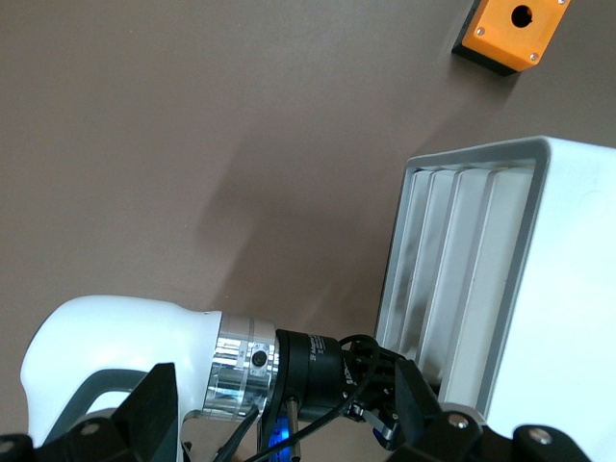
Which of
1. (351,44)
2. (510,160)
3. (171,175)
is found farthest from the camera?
(171,175)

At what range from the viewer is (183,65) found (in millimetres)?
452

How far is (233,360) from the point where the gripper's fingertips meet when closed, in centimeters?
12.4

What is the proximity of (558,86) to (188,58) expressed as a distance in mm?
456

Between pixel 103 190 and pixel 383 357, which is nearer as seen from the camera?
pixel 383 357

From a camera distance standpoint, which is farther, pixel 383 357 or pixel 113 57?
pixel 113 57

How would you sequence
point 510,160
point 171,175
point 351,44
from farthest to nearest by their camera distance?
point 171,175
point 351,44
point 510,160

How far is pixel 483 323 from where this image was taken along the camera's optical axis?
257mm

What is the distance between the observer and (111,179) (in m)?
0.48

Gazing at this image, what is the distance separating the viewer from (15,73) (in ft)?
1.49

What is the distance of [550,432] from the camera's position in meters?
0.09

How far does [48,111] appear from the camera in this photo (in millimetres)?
461

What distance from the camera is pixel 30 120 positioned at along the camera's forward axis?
0.46m

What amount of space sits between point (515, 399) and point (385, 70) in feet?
1.25

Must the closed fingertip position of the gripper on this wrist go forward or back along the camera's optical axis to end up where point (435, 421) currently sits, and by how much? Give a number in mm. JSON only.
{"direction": "back", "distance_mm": 59}

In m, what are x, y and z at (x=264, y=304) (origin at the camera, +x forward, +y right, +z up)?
(0.513, -0.063, -0.099)

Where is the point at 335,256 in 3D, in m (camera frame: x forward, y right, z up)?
(0.499, 0.034, -0.032)

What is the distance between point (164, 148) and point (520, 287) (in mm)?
425

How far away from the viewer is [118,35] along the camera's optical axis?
445mm

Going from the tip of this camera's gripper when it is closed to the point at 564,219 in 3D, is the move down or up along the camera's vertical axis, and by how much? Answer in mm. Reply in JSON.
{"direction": "up", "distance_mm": 66}

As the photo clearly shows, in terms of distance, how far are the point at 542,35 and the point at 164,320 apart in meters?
0.46

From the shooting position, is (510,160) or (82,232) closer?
(510,160)

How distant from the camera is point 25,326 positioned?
0.52 m

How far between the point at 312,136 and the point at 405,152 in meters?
0.12

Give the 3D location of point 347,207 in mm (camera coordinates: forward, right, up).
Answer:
(486, 49, 33)

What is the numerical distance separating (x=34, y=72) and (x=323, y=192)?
1.264 feet

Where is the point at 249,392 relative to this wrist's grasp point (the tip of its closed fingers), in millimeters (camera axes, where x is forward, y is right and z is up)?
(113, -34, -59)
